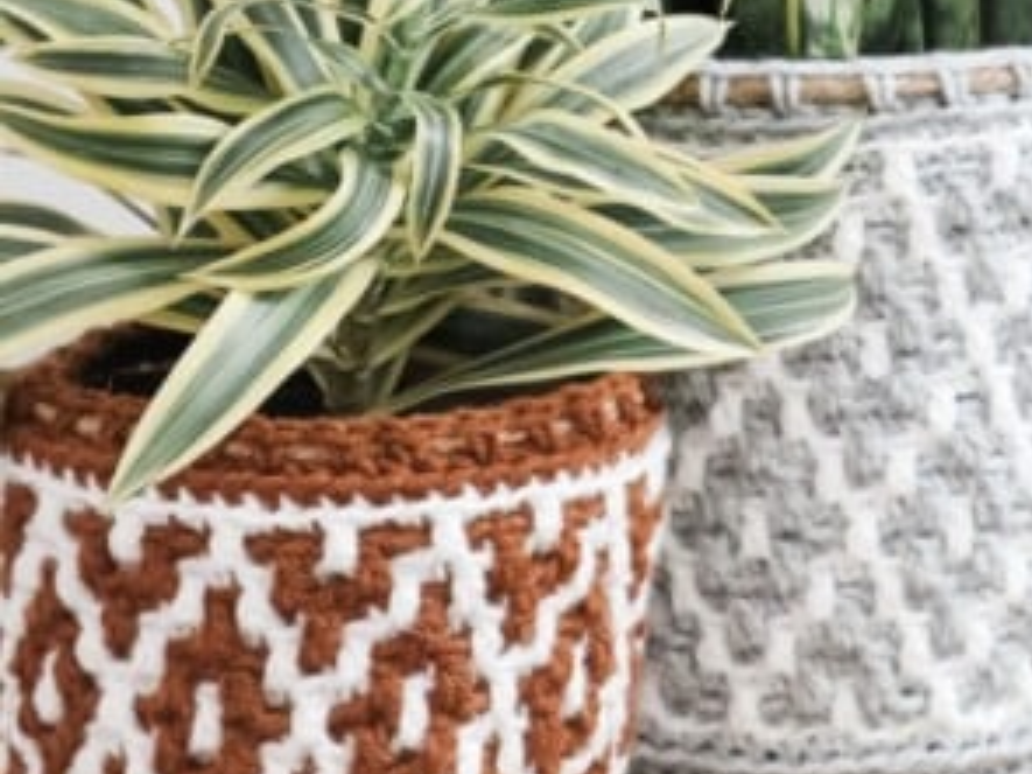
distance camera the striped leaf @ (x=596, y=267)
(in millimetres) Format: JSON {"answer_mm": 1202}
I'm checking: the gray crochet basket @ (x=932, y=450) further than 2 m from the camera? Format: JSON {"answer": false}
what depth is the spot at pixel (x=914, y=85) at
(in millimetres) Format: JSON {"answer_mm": 1270}
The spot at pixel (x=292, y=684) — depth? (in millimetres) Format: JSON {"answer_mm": 1176}
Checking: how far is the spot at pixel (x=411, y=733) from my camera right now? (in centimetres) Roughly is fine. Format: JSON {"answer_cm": 119}
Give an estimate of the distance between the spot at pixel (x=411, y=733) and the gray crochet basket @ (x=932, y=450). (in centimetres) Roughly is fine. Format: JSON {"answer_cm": 19}
